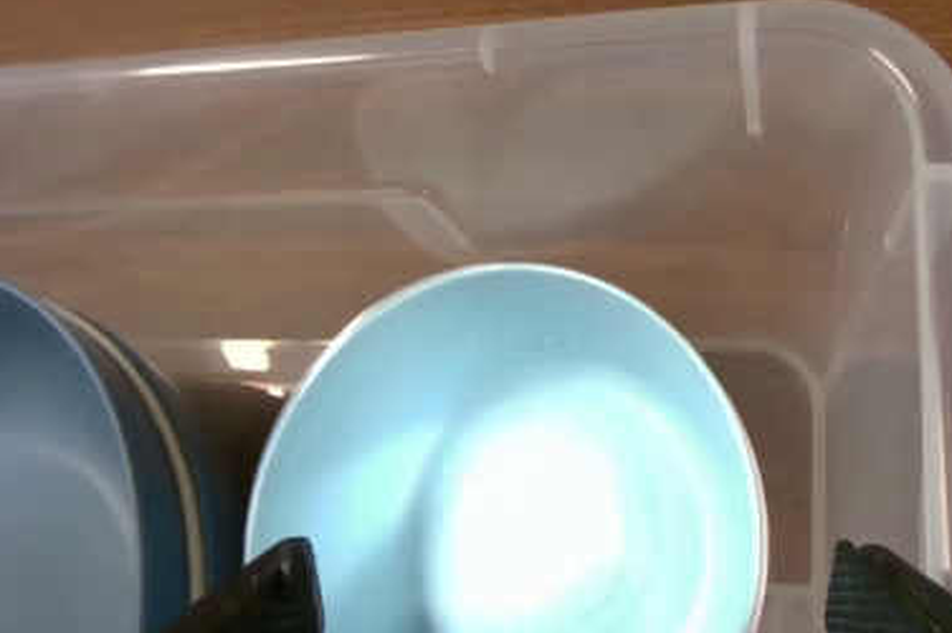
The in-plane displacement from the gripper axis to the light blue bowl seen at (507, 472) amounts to 26 mm left and 74 mm down.
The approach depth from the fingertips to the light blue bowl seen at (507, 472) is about 115 mm.
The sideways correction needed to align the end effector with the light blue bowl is 26 mm left.
